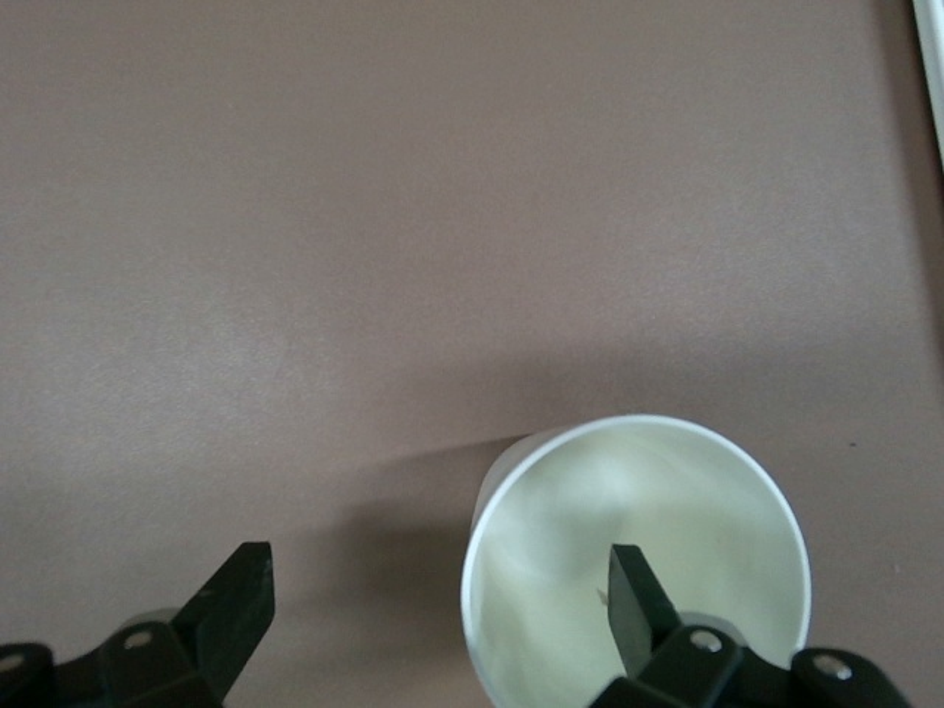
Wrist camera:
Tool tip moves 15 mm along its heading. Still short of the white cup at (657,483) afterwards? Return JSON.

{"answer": true}

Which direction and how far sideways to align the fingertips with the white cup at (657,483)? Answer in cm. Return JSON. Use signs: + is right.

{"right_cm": 7.1}

